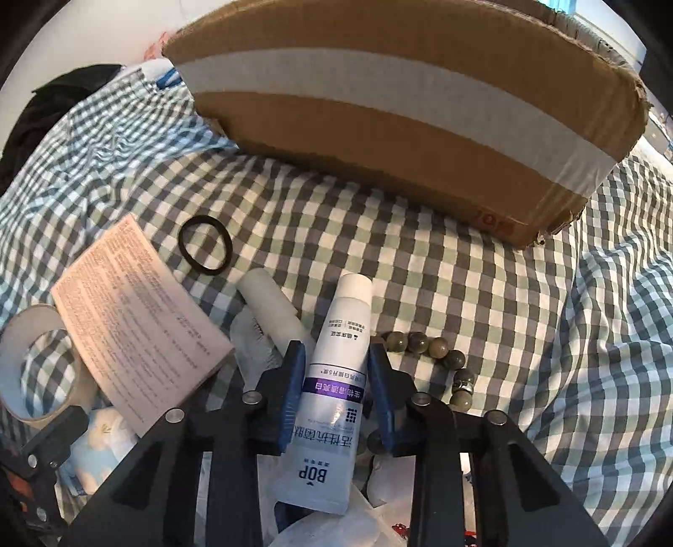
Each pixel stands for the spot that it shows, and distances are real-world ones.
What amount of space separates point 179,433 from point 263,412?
31mm

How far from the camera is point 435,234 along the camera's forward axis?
16.7 cm

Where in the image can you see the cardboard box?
(404,114)

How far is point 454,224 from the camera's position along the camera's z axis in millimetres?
168

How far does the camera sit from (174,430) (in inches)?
2.43

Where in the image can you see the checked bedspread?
[442,269]

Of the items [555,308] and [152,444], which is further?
[555,308]

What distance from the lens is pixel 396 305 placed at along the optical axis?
0.154 m

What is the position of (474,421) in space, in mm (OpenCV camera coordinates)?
(48, 49, 70)

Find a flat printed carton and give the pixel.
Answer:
[135,328]

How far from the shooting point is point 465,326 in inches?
5.76

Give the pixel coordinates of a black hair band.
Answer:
(205, 245)

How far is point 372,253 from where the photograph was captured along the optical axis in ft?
0.545

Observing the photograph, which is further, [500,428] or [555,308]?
[555,308]

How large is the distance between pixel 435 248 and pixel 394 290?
0.042 meters

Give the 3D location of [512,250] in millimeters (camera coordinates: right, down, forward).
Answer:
(135, -24, 162)

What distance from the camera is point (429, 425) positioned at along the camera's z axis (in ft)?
0.223

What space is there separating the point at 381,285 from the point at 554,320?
0.135 meters

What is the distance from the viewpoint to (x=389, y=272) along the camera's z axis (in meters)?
0.162

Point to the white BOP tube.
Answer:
(332,404)

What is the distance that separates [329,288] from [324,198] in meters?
0.067
